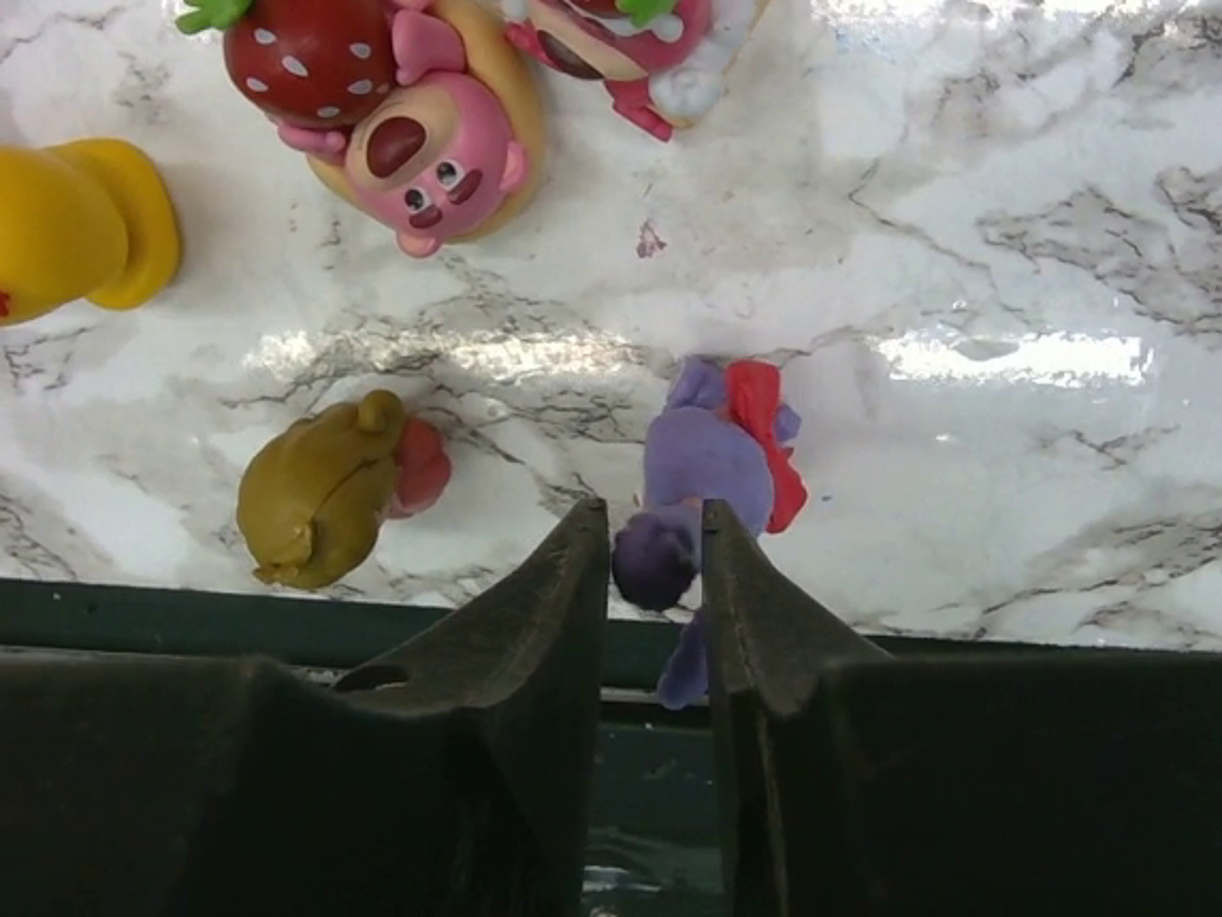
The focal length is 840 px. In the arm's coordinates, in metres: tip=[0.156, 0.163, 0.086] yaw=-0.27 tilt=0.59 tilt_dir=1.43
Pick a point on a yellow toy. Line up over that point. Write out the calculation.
Yellow toy: pixel (88, 214)
Where the gripper would land: (653, 520)
Gap right in the image ≈ -0.129 m
Gap up in the image ≈ 0.053 m
Image right, in the arm's axes = (cos(yaw), sin(yaw)) = (cos(-0.27), sin(-0.27)) = (0.964, -0.267)
Image up, in the arm's axes = (-sin(yaw), cos(yaw)) = (0.267, 0.964)
Move = gap right · image right + gap up · image up = -0.129 · (0.964, -0.267) + 0.053 · (0.267, 0.964) = (-0.110, 0.086) m
New position = tip + move = (0.156, 0.163) + (-0.110, 0.086) = (0.046, 0.249) m
Length of the move = √((-0.110)² + 0.086²) = 0.140 m
Lined up to begin with (within 0.02 m)? 0.140 ≥ 0.02, so no
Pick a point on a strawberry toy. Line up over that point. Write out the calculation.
Strawberry toy: pixel (301, 22)
Where the gripper would land: (653, 520)
Gap right in the image ≈ -0.062 m
Gap up in the image ≈ 0.086 m
Image right, in the arm's axes = (cos(yaw), sin(yaw)) = (cos(-0.27), sin(-0.27)) = (0.964, -0.267)
Image up, in the arm's axes = (-sin(yaw), cos(yaw)) = (0.267, 0.964)
Move = gap right · image right + gap up · image up = -0.062 · (0.964, -0.267) + 0.086 · (0.267, 0.964) = (-0.037, 0.099) m
New position = tip + move = (0.156, 0.163) + (-0.037, 0.099) = (0.119, 0.262) m
Length of the move = √((-0.037)² + 0.099²) = 0.106 m
Lined up to begin with (within 0.02 m)? 0.106 ≥ 0.02, so no
